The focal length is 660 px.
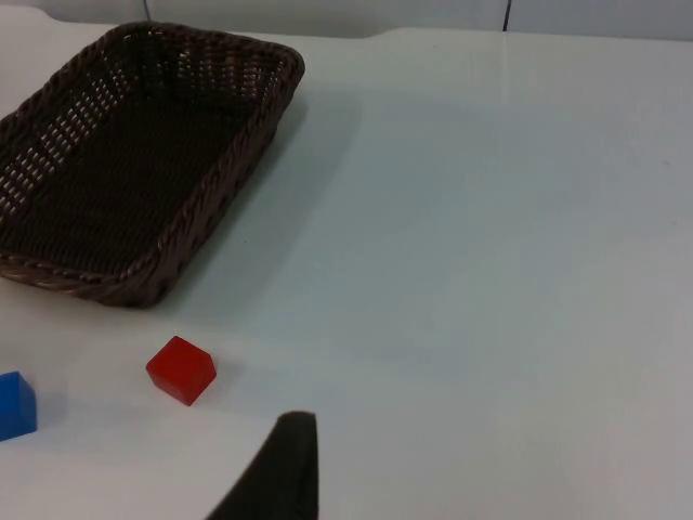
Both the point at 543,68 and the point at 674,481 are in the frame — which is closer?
the point at 674,481

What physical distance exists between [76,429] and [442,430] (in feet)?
0.75

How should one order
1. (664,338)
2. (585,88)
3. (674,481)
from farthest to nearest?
(585,88) → (664,338) → (674,481)

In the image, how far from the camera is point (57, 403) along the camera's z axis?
16.96 inches

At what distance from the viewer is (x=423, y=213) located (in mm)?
540

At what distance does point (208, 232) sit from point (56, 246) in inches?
4.62

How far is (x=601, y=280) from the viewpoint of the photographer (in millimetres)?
491

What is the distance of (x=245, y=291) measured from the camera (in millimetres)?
489

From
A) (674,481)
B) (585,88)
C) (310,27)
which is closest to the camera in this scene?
(674,481)

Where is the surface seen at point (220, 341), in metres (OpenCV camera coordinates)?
(-0.087, 0.044, 0.460)

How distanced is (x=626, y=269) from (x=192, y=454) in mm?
338

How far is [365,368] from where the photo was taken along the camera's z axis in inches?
17.47

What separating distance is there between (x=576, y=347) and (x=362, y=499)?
0.597 feet

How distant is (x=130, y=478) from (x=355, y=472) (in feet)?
0.44

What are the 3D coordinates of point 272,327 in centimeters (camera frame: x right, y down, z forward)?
(-5.2, 3.5, 46.7)

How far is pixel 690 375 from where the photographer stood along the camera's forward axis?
17.20 inches

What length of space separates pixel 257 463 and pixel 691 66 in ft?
2.38

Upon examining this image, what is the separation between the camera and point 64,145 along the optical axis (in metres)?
0.56

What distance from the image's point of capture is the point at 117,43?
1.940 feet

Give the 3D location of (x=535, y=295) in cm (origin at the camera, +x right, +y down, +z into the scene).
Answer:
(13.9, 1.2, 48.3)

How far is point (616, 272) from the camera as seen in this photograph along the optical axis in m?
0.50

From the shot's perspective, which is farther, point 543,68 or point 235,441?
point 543,68

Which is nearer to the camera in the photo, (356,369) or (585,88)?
(356,369)
